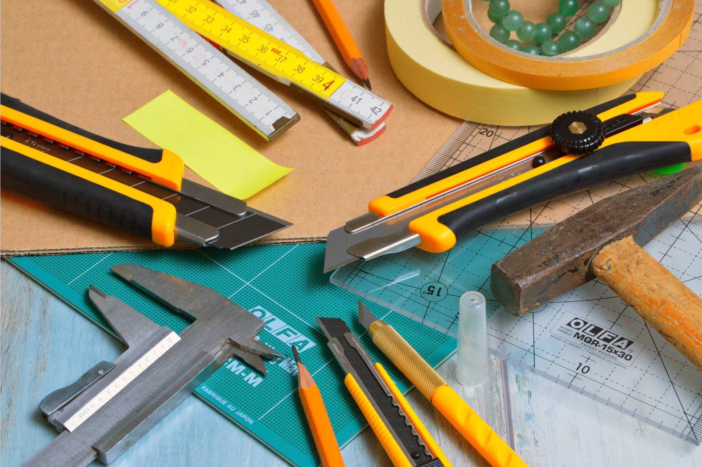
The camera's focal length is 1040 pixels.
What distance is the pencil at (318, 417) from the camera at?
13.6 inches
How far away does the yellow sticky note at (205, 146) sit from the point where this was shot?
17.3 inches
